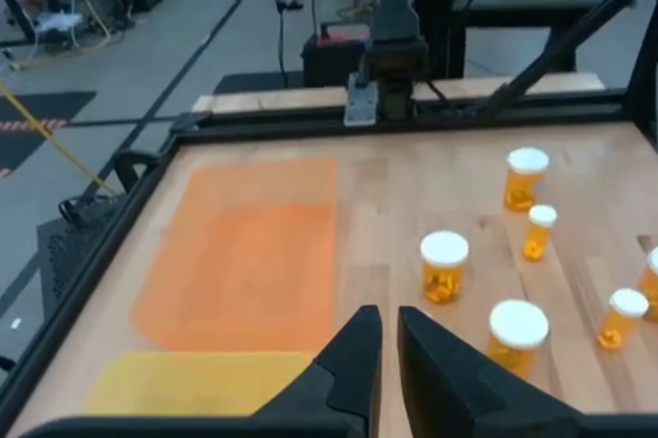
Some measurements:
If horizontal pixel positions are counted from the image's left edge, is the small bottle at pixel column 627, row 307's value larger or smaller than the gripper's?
larger

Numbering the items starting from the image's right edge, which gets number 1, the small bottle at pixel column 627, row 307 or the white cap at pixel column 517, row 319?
the small bottle

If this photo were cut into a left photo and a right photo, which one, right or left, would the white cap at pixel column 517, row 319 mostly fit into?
right

